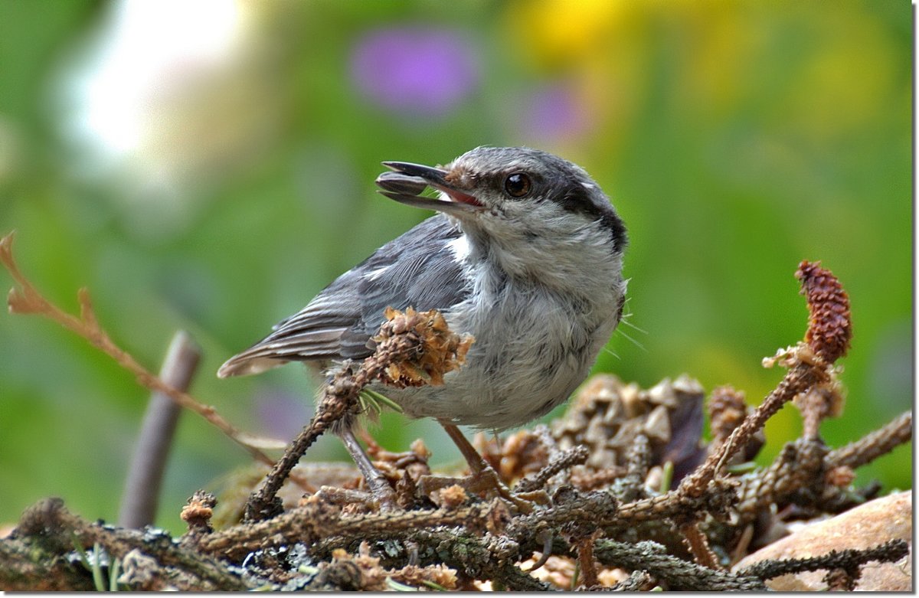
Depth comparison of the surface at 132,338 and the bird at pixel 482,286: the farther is the surface at 132,338.
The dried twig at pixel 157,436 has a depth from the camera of 0.29 m.
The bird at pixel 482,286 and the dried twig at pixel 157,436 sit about 0.07 m from each other.
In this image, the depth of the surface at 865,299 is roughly 0.32 m.
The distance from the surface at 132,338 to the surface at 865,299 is 0.17 m.
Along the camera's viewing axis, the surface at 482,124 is 0.33 m out.
